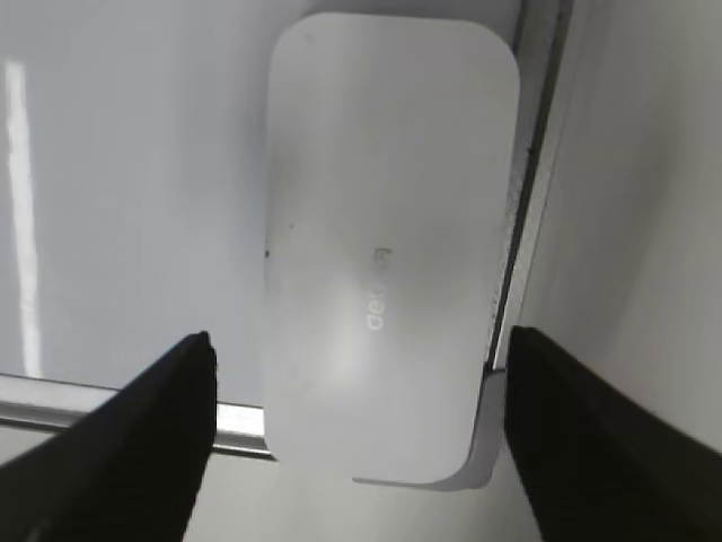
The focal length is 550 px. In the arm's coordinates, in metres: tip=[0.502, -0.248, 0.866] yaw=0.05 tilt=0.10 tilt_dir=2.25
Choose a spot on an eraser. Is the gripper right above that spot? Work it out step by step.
Eraser: at (389, 237)
Spot straight below the gripper: (364, 291)
Offset right in the image ≈ 0.008 m
Offset up in the image ≈ 0.016 m
Image right, in the arm's axes = (cos(yaw), sin(yaw)) = (cos(0.05), sin(0.05)) = (0.999, 0.050)
Image up, in the arm's axes = (-sin(yaw), cos(yaw)) = (-0.050, 0.999)
Move = offset right * image right + offset up * image up = 0.008 * (0.999, 0.050) + 0.016 * (-0.050, 0.999) = (0.007, 0.016) m
Target = tip + move = (0.502, -0.248) + (0.007, 0.016) = (0.509, -0.232) m
Distance to move = sqrt(0.007^2 + 0.016^2) = 0.017 m
Lined up (within 0.02 m)? 0.017 < 0.02, so yes
